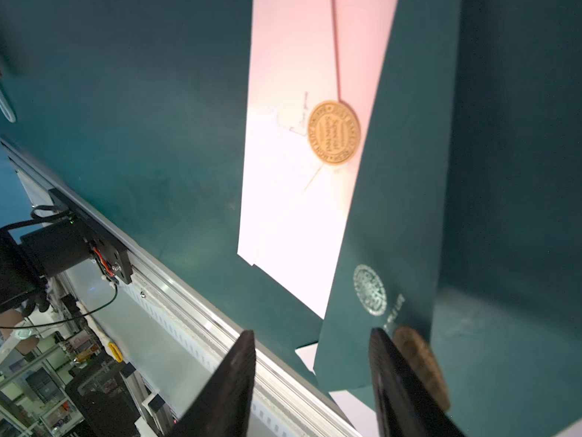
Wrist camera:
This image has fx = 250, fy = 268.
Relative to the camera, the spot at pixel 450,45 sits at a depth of 0.075 m.
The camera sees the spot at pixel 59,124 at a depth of 0.307 m.
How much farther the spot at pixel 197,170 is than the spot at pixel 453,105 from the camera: 0.103 m.
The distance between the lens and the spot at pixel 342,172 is 0.117 m.
